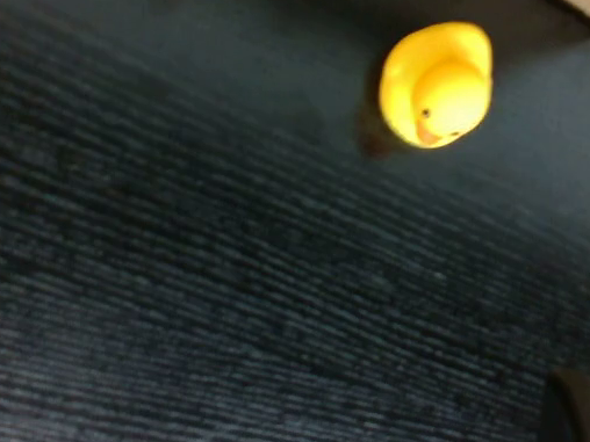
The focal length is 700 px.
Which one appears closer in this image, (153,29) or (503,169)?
(153,29)

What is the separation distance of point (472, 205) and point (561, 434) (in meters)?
0.219

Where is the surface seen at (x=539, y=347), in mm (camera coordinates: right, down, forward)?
(116, 60, 331)

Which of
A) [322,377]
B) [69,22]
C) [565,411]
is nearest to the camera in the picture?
[565,411]

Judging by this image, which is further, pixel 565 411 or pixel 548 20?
pixel 548 20

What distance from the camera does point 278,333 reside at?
0.947 ft

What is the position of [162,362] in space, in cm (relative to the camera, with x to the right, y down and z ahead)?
(-5.1, 5.5, 27.3)

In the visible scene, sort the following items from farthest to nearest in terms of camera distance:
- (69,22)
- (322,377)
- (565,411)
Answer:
(322,377) > (69,22) > (565,411)

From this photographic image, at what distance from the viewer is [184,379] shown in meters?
0.277

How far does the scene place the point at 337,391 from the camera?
298mm

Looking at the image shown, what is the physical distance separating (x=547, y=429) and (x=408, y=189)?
0.648ft

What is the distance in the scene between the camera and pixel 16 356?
0.257 meters

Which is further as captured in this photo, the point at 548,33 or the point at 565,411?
the point at 548,33

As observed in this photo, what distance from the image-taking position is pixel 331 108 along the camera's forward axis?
0.957 feet

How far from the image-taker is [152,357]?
0.272 m

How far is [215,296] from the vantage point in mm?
279

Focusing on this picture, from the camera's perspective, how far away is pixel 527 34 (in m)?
0.322

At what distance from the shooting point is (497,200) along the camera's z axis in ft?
1.048

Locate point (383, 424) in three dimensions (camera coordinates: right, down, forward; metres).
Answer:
(0.039, 0.089, 0.306)

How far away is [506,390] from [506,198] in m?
0.089

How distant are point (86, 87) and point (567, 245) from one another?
0.740 ft

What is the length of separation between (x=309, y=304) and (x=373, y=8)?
127mm

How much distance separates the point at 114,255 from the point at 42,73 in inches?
2.75
